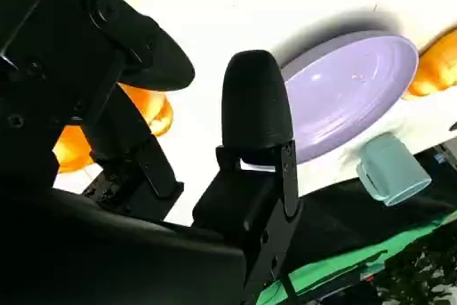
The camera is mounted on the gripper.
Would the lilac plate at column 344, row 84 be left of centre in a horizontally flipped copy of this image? Yes
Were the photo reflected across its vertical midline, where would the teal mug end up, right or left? Left
